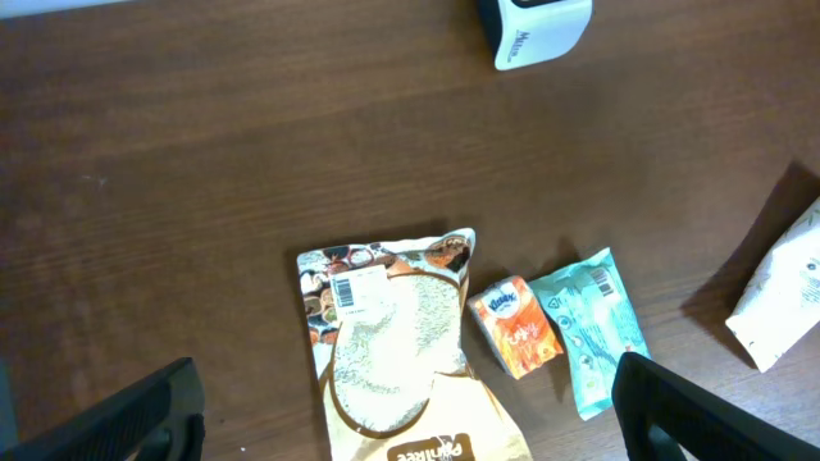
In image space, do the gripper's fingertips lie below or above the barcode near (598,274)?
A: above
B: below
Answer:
B
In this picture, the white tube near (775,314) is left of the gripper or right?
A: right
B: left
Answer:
A
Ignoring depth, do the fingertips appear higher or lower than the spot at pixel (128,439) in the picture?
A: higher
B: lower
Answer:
A
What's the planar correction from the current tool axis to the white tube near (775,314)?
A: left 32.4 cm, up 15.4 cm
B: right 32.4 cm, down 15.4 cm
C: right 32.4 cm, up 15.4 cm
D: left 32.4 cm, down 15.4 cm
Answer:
B
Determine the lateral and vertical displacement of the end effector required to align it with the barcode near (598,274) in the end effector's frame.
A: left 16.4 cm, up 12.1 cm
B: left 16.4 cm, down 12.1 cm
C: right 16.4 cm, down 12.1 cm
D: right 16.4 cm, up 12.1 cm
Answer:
C
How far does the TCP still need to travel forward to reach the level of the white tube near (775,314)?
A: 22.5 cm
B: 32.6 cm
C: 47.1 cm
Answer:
A
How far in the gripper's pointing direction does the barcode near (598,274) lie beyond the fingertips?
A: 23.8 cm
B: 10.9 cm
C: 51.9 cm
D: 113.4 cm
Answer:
A
